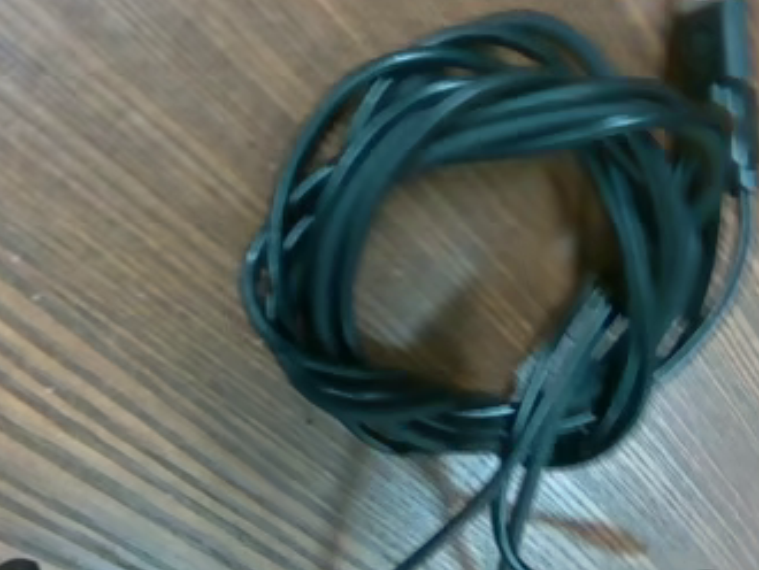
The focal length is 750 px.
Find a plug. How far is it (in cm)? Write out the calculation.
Location: (709, 63)
Edges: (667, 68), (751, 59)
Size in pixels = √((751 - 667)² + (68 - 59)²) = 84 px
True size ≈ 1.7 cm
Distance from the camera = focal length · true size / size in pixels = 750 · 1.7 / 84 = 15.2 cm
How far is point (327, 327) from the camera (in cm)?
14.5
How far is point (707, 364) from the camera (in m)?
0.200
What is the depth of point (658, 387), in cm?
19.7
